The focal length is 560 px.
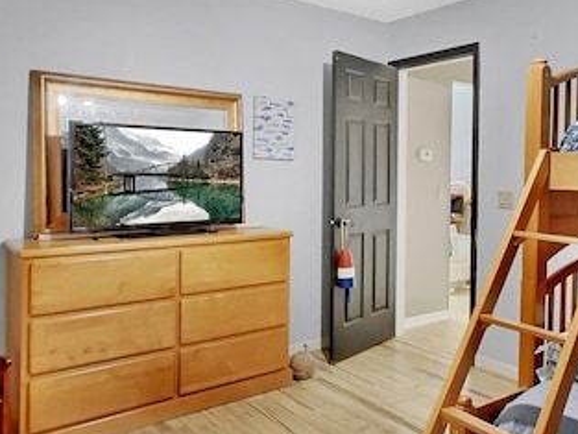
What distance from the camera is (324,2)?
152 inches

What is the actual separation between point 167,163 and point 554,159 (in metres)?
2.09

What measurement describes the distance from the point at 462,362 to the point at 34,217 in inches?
92.7

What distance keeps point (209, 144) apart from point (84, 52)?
0.77 m

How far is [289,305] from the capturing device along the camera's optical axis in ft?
11.4

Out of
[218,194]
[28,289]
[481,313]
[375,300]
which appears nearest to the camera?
[481,313]

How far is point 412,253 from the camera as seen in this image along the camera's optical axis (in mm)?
4709

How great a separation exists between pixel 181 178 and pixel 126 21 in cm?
90

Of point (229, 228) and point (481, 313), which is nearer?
point (481, 313)

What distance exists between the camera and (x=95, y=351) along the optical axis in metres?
2.80

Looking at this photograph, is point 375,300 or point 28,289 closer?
point 28,289

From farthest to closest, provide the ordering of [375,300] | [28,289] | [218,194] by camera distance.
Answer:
[375,300]
[218,194]
[28,289]

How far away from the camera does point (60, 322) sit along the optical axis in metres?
2.71

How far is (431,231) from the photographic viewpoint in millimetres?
4849

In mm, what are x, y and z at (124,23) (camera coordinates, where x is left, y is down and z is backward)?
(862, -1051, -3296)

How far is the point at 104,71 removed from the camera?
10.6 feet

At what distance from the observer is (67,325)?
2725mm

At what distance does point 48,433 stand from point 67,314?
53cm

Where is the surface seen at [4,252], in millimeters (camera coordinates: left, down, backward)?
(1359, 178, -3023)

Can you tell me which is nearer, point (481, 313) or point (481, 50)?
point (481, 313)

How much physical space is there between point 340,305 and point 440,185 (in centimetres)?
174

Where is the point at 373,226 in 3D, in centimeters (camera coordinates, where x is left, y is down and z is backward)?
(-64, 7, -410)

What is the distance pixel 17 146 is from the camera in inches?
120
